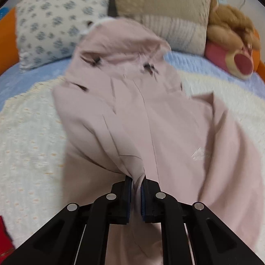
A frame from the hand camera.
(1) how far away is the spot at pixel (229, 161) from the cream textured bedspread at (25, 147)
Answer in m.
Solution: 0.366 m
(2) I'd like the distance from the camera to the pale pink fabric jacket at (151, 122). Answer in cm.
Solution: 19.9 cm
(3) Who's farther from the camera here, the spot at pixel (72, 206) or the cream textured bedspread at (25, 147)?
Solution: The cream textured bedspread at (25, 147)
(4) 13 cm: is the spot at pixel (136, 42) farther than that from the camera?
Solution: Yep
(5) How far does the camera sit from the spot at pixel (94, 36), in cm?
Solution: 23.4 cm
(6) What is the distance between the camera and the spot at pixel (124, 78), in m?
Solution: 0.261 m
